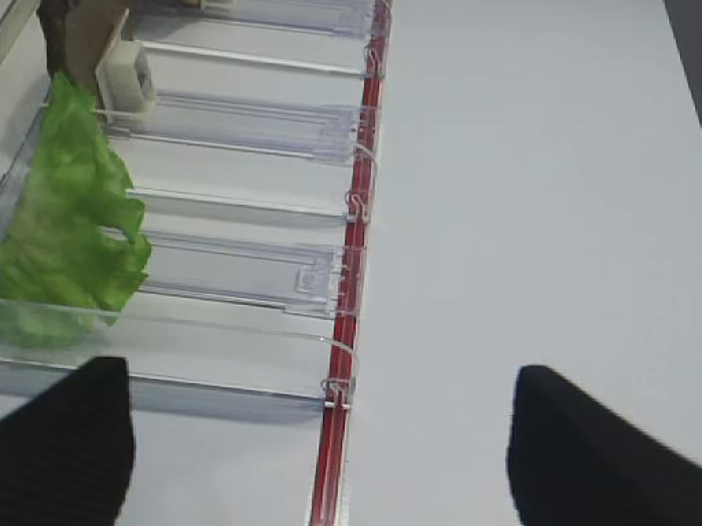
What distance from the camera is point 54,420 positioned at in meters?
0.09

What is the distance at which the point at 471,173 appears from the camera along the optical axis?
38.3 centimetres

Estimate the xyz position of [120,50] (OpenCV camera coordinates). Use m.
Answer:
(-0.122, -0.113, 0.352)

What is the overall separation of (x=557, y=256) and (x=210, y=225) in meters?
0.18

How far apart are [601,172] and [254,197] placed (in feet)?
0.65

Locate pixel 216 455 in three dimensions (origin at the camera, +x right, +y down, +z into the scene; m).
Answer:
(-0.056, 0.080, 0.280)

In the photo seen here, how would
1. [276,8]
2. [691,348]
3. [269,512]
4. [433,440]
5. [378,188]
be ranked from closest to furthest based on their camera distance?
1. [269,512]
2. [433,440]
3. [691,348]
4. [378,188]
5. [276,8]

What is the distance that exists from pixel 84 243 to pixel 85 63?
111 mm

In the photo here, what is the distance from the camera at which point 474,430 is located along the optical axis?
29.6 centimetres

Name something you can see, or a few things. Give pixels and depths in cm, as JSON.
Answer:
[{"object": "red strip", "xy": [348, 361], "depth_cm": 31.0}]

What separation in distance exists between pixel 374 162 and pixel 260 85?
0.09 metres

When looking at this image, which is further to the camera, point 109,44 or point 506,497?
point 109,44

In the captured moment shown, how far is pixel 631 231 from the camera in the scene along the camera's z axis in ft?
1.21

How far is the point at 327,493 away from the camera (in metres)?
0.28

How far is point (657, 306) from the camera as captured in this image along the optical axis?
1.121ft

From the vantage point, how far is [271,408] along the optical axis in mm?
294

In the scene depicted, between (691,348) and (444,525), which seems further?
(691,348)

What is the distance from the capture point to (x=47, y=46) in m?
0.31
